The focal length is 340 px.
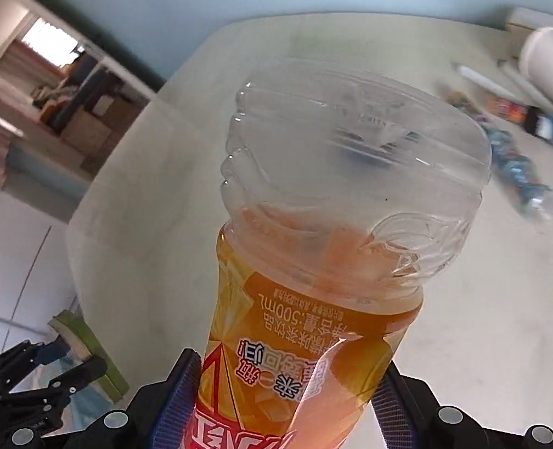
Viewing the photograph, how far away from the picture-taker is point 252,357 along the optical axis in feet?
0.283

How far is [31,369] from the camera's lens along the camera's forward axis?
23.4cm

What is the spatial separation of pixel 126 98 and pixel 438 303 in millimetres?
3967

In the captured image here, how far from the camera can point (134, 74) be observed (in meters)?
1.613

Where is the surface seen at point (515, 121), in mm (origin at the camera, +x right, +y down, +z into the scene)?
(202, -96, 226)

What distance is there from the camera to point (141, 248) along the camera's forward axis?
463 mm

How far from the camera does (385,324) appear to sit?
0.266 ft

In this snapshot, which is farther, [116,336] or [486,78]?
[116,336]

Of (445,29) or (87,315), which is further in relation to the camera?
(87,315)

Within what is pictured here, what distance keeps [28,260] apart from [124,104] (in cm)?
237.2

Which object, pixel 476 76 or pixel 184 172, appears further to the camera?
pixel 184 172

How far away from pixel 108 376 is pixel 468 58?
1.599 feet

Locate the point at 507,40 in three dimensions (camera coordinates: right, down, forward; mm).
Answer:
(263, -227, 281)

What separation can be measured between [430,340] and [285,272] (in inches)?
7.15

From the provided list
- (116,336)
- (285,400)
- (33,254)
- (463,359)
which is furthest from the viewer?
(33,254)

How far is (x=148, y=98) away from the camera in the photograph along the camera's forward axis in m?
1.571

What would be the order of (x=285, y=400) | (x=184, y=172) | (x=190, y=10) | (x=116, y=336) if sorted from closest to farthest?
(x=285, y=400), (x=116, y=336), (x=184, y=172), (x=190, y=10)

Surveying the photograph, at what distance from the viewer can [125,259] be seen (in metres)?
0.476

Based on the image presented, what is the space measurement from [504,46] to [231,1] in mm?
605

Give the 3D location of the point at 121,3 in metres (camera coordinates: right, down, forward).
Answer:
(-0.578, -0.864, 0.975)

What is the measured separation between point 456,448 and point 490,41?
418 mm

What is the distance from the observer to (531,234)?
200 mm

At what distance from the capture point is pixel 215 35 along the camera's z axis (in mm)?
728
